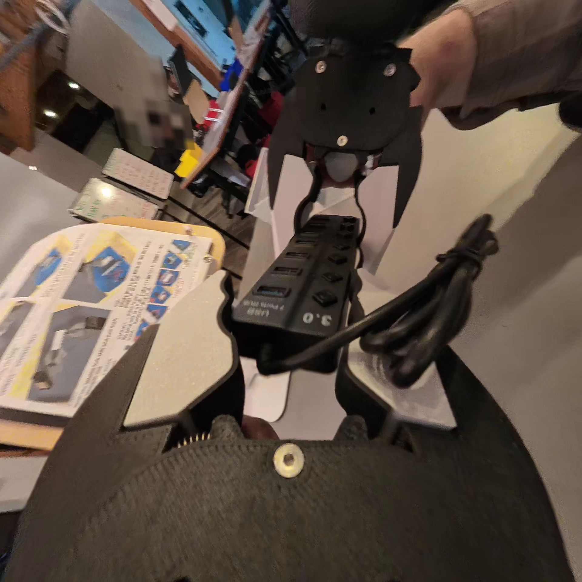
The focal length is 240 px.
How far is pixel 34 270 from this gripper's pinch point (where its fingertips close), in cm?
49.9

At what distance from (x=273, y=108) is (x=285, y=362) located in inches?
144.76

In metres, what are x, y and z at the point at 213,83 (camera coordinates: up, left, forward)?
(3.136, 1.171, 3.691)

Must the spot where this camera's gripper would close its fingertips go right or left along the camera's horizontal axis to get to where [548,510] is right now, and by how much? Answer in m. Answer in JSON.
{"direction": "right", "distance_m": 0.048}

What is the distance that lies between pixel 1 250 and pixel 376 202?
187.21 inches

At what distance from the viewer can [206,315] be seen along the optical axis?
9.3 cm

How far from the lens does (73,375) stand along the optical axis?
1.027 feet

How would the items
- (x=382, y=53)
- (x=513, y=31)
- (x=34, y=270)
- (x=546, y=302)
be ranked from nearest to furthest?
(x=382, y=53) < (x=513, y=31) < (x=546, y=302) < (x=34, y=270)

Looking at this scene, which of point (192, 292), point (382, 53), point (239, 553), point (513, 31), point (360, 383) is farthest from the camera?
point (513, 31)

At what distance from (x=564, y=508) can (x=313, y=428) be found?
0.23 metres

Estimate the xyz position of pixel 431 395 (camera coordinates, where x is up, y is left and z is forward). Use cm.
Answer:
(-2.8, -3.7, 6.5)

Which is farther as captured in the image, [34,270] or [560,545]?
[34,270]

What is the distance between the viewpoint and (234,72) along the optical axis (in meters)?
2.47

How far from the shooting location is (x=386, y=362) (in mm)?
73

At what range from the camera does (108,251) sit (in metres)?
0.39

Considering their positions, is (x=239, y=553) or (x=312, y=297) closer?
(x=239, y=553)

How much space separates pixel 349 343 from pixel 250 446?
0.04 meters

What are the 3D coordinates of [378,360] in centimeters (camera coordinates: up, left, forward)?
(-2.1, -2.7, 7.5)

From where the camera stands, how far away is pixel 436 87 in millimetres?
191

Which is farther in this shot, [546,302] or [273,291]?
[546,302]

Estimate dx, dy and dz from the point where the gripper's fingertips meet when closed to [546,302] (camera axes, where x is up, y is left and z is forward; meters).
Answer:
(-0.021, -0.233, 0.080)

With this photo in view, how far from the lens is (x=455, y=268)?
0.07 metres

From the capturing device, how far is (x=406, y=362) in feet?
0.21

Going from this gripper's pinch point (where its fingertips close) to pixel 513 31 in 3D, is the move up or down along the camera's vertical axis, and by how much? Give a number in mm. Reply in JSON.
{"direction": "up", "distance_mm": 177}

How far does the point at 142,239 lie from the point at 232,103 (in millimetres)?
2485

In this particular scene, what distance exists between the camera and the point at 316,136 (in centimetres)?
16.1

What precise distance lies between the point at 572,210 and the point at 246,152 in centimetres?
293.9
